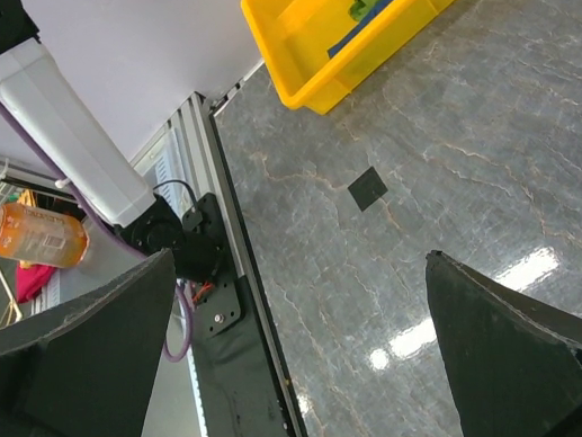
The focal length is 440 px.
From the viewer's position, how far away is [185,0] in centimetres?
62.9

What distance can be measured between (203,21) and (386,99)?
34.4 cm

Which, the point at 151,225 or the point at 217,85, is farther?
the point at 217,85

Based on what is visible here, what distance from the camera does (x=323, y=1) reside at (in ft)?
1.956

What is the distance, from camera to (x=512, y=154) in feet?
1.240

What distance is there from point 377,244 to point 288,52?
0.311 m

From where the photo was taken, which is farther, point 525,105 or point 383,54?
point 383,54

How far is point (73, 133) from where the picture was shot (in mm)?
420

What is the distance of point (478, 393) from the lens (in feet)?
0.346

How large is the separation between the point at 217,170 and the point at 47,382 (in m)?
0.590

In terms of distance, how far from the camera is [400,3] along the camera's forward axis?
0.425m

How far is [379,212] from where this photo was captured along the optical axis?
45.3 cm

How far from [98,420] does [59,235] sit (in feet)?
2.673

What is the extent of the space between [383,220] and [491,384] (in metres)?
0.355

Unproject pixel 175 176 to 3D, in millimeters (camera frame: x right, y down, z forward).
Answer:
(-190, -70, 727)

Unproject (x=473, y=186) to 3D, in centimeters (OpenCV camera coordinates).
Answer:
(16.6, -2.9, 39.4)

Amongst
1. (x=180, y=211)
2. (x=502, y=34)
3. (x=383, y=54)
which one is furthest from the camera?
(x=180, y=211)

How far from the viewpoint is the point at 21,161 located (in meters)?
0.773

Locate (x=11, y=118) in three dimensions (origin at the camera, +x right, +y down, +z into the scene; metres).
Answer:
(-0.255, -0.091, 0.403)

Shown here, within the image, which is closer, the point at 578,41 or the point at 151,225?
the point at 578,41

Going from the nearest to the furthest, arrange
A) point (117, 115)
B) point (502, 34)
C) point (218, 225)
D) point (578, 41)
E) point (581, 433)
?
point (581, 433), point (578, 41), point (502, 34), point (218, 225), point (117, 115)

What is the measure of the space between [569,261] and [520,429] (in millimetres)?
297

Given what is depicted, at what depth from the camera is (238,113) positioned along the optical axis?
662 millimetres
